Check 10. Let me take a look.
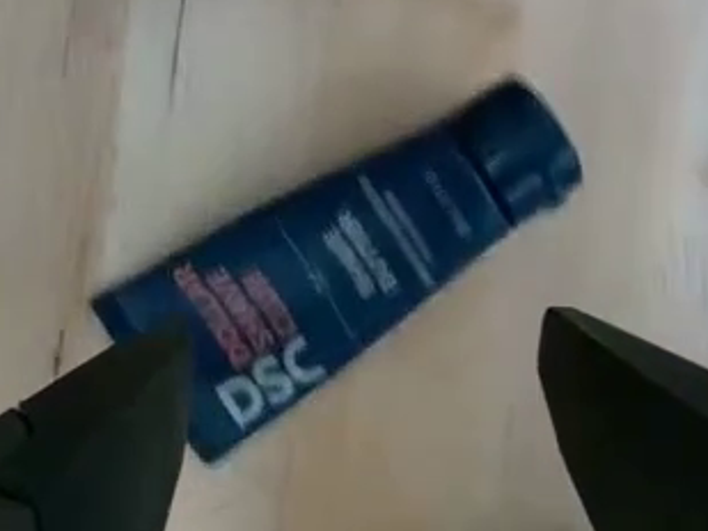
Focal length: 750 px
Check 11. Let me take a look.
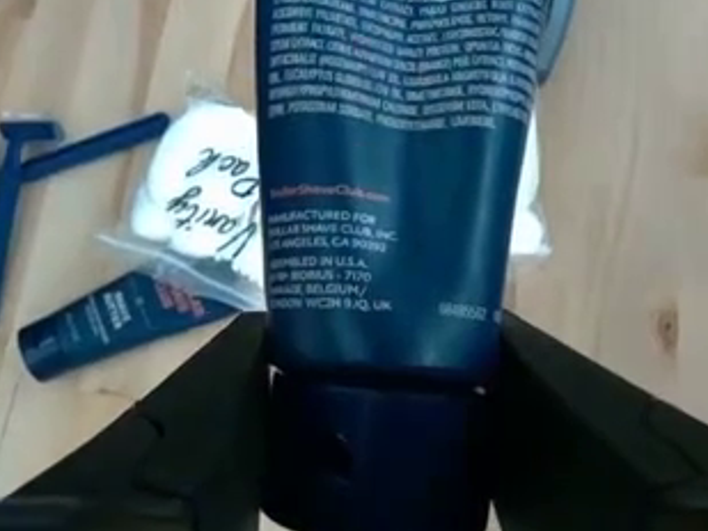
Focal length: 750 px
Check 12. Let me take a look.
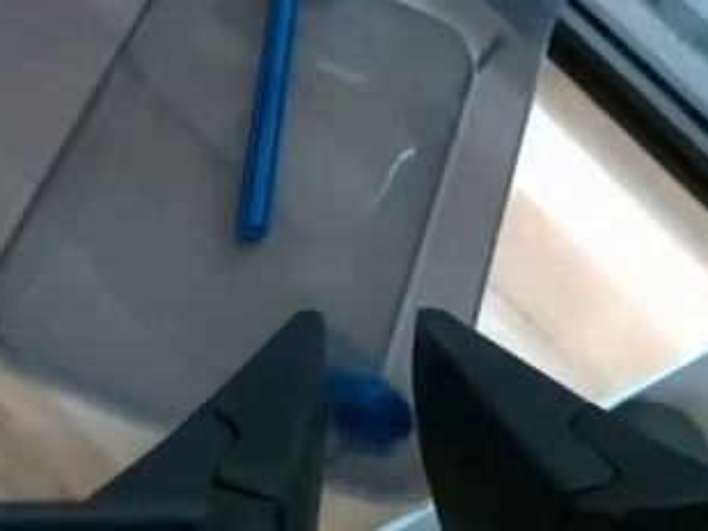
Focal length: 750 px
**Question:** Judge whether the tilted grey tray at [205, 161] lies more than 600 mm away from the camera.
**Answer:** No

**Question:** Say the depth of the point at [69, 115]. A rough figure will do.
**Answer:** Close to 235 mm.

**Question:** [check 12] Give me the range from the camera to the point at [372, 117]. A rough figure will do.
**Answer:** Approximately 262 mm.

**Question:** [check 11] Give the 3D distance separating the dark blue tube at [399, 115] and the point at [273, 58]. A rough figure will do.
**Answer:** About 17 mm.

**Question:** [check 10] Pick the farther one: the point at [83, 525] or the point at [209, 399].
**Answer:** The point at [209, 399] is the farther one.

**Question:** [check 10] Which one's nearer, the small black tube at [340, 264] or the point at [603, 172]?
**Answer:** Should be the small black tube at [340, 264].

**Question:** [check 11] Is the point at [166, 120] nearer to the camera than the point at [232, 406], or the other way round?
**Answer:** The point at [232, 406].

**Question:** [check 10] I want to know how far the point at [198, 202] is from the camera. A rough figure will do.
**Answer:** Roughly 164 mm from the viewpoint.

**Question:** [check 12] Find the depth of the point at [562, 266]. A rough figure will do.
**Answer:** It's roughly 262 mm from the lens.

